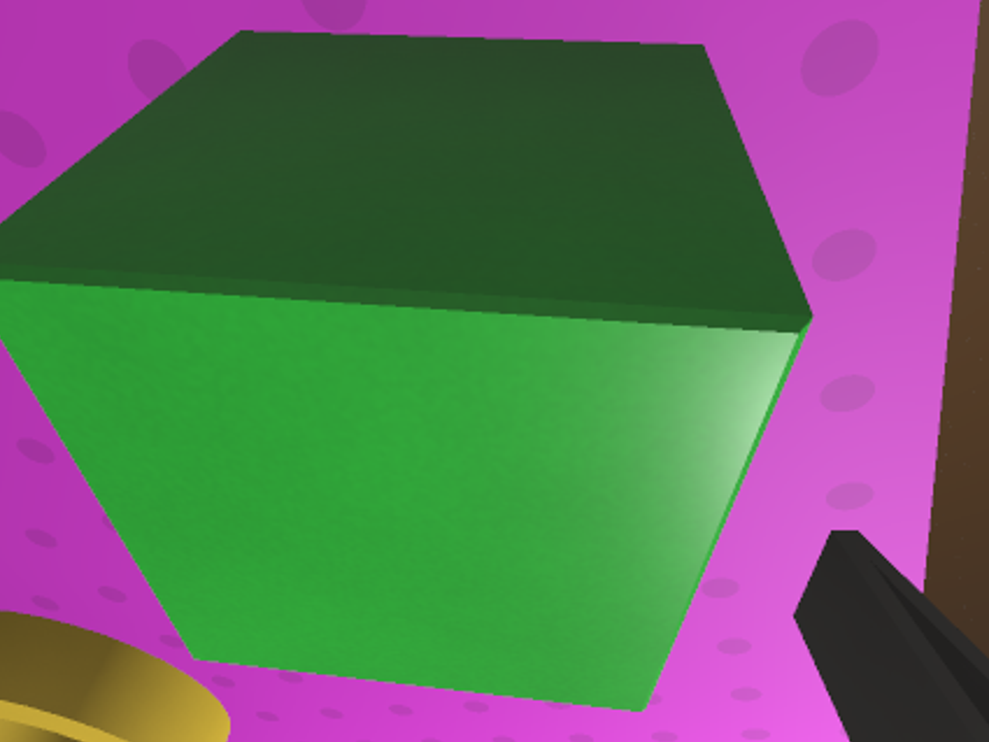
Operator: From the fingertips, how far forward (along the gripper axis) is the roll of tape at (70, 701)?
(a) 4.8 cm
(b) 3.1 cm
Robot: (a)
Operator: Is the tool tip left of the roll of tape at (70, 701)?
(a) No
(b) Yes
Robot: (a)
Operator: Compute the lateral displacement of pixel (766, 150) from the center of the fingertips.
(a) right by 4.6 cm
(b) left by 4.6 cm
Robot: (a)
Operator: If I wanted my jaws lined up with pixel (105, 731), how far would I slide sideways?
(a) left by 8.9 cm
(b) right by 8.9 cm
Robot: (a)
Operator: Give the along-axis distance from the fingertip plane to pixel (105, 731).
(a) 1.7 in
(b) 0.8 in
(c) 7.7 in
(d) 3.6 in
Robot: (a)
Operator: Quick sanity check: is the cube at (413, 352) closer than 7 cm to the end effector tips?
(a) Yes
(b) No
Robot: (a)
